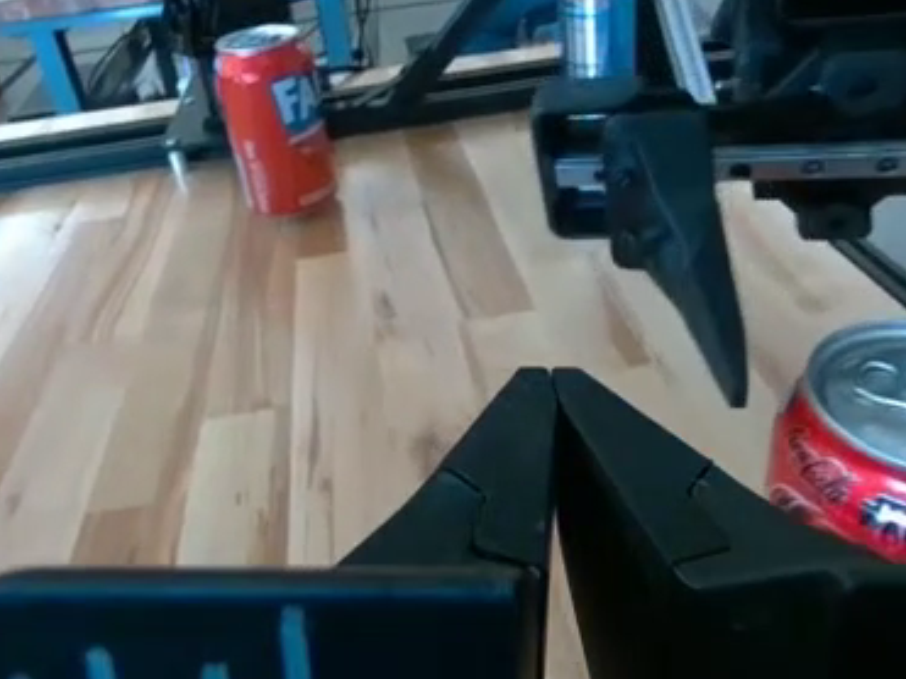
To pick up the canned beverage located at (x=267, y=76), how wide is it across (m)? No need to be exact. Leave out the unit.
0.06
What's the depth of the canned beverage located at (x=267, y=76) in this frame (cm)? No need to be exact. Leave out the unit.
51
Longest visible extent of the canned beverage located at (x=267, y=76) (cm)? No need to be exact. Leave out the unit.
13
